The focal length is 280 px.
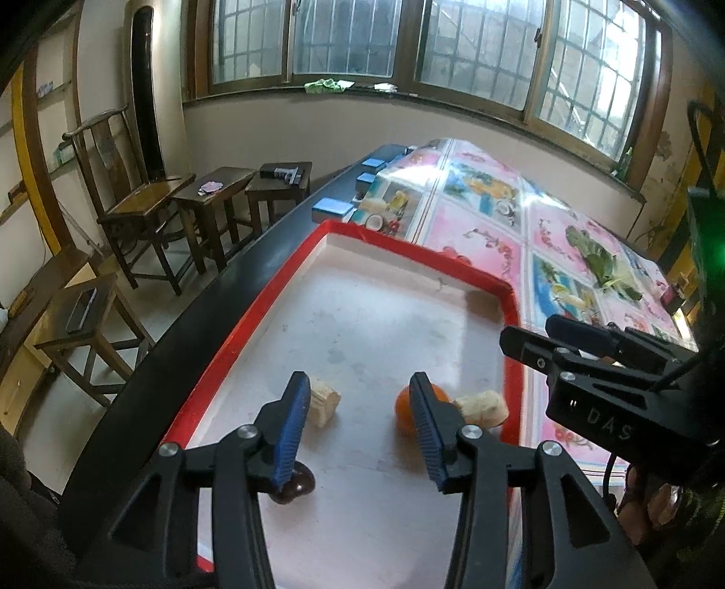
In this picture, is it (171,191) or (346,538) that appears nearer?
(346,538)

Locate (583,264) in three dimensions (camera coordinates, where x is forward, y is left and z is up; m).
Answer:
(0.342, -0.363, 0.068)

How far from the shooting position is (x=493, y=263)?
30.2 centimetres

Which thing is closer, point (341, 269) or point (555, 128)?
point (341, 269)

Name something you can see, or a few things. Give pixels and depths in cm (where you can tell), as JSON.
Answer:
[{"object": "orange", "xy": [402, 408]}, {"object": "red-rimmed white tray", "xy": [254, 313], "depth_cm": 19.5}, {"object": "plum", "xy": [295, 486], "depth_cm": 12.5}]

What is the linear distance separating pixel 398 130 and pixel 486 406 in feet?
4.228

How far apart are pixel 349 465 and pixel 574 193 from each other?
4.868ft

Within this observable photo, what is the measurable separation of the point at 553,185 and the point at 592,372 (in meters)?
1.374

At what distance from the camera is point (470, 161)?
0.420 metres

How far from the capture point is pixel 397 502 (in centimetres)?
14.1

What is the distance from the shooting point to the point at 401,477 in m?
0.153

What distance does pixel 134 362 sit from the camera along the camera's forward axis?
0.871 m

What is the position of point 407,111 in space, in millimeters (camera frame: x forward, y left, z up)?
(1027, -215, 883)

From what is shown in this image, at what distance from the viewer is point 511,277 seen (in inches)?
11.67

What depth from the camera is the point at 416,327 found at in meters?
0.233

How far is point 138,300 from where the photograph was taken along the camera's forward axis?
114.1cm

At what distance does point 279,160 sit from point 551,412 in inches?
63.42

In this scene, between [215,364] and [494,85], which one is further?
[494,85]
